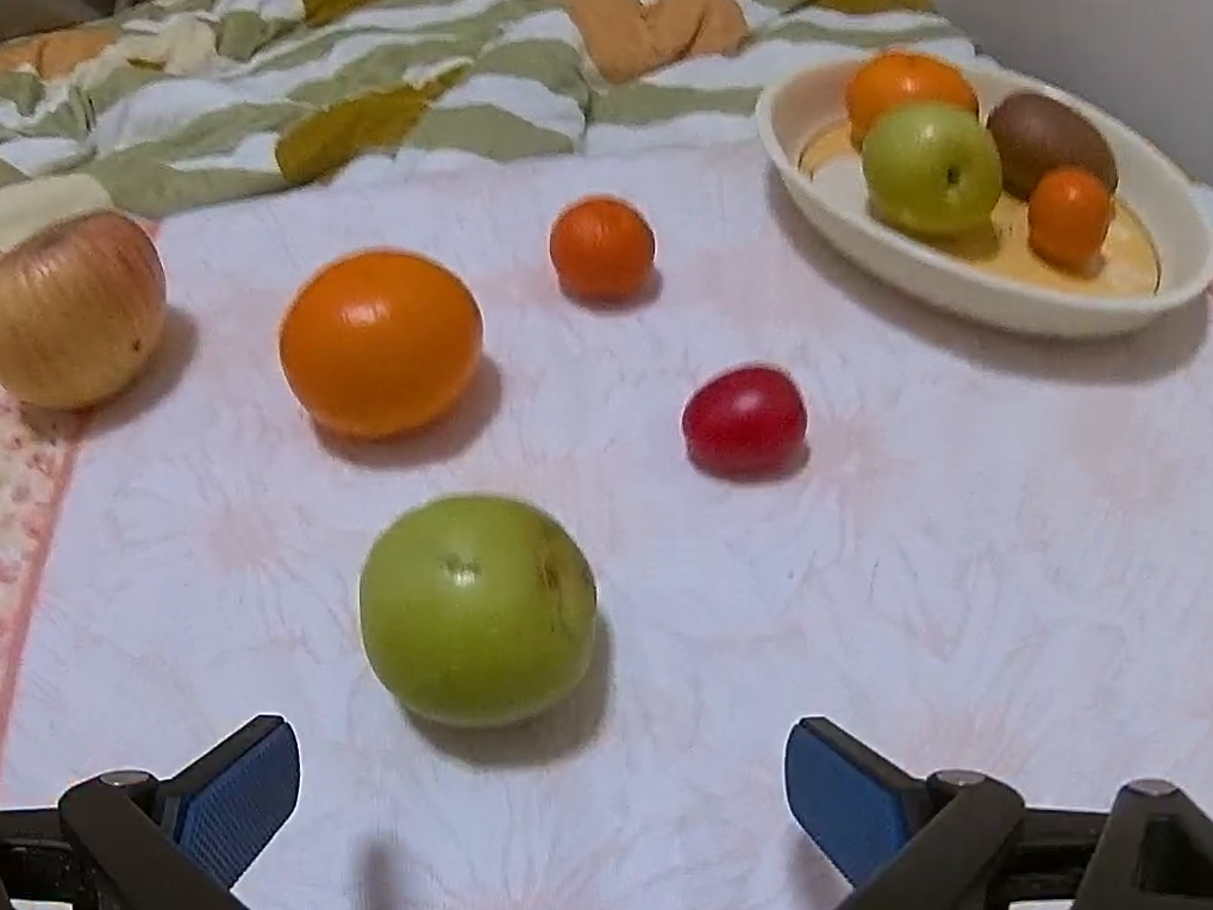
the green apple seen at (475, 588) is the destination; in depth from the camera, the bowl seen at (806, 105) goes closer
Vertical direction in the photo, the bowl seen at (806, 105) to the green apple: down.
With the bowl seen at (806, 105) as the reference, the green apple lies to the left in the picture.
